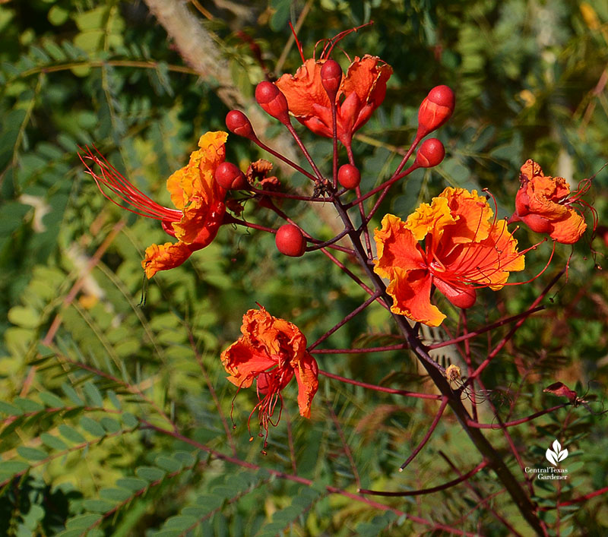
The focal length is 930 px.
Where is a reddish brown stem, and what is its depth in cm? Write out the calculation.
Pixel: (430, 489)
Edges: (362, 494), (486, 465)
Apparent size = √((486 − 362)² + (494 − 465)²) = 127 px
Physical size ≈ 4.3 cm
Depth = focal length × physical size / apparent size = 930 × 4.3 / 127 = 31.5 cm
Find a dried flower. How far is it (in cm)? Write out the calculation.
Pixel: (271, 364)
Edges: (248, 311), (305, 417)
Apparent size = √((305 − 248)² + (417 − 311)²) = 120 px
Physical size ≈ 3.9 cm
Depth = focal length × physical size / apparent size = 930 × 3.9 / 120 = 30.2 cm
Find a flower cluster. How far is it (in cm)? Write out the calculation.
Pixel: (403, 247)
Edges: (115, 201), (593, 213)
Apparent size = √((593 − 115)² + (213 − 201)²) = 478 px
Physical size ≈ 15.3 cm
Depth = focal length × physical size / apparent size = 930 × 15.3 / 478 = 29.8 cm
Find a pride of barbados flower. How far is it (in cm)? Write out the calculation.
Pixel: (444, 254)
Edges: (384, 277), (506, 227)
Apparent size = √((506 − 384)² + (277 − 227)²) = 132 px
Physical size ≈ 4.2 cm
Depth = focal length × physical size / apparent size = 930 × 4.2 / 132 = 29.6 cm
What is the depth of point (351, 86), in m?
0.305
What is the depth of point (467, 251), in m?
0.302
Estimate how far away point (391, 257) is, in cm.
28.8
